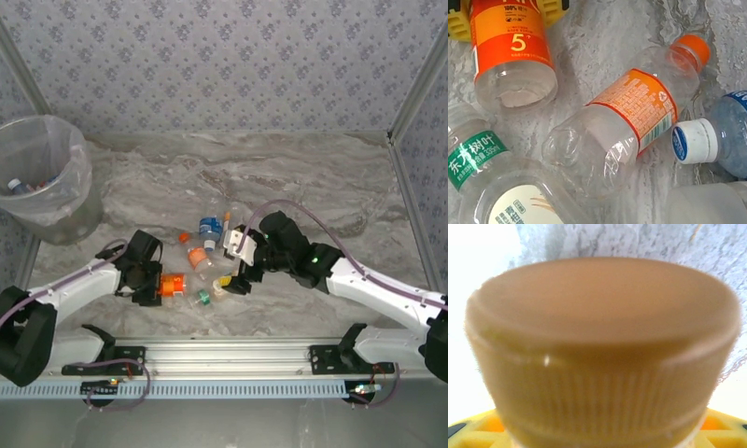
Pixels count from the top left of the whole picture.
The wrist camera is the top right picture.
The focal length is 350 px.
**The green-labelled bottle at (467, 154) — how far ahead of the fingertips along the approach axis, in m? Tell me briefly.**
Estimated 0.099 m.

**Align with the white cap at (699, 141): left or right? Tell me briefly.**
Right, no doubt.

**how much to nudge the hand left or right for the green-labelled bottle at (467, 154)
Answer in m. Tell me briefly.**
Maybe 0.069 m to the left.

**Along the gripper's pointing direction, how far is the fingertip plane from the white cap at (699, 141), in m? Tell me briefly.**
0.121 m more.

**Horizontal alignment with the orange-labelled bottle at (512, 57) requires moving which way, left or right? Answer in a sentence.**
For the orange-labelled bottle at (512, 57), it's left.

**whats the distance to the orange-capped bottle at (626, 119) from the gripper fingers
Answer in m. Answer in a sentence.**
The fingertips are 0.127 m from the orange-capped bottle at (626, 119).

**What distance separates the orange-labelled bottle at (512, 57) from the camera, in m? Tell me briefly.**
Somewhere near 0.227 m.

